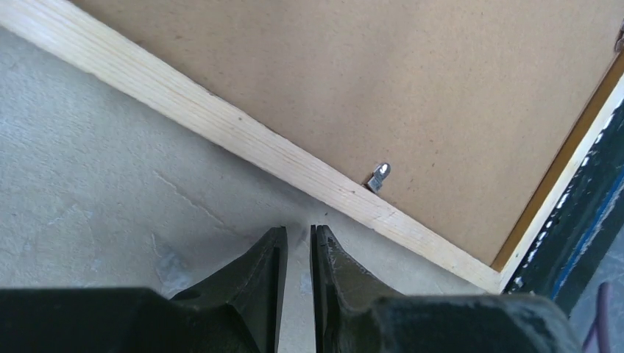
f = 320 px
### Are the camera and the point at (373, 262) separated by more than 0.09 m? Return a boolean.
True

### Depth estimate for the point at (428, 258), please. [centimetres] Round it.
19 cm.

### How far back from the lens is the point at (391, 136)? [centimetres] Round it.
Looks like 15 cm.

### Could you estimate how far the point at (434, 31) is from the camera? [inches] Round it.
That's 6 in.

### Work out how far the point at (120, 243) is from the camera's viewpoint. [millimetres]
122 mm from the camera.

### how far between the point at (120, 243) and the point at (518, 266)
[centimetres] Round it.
Best guess: 28 cm.

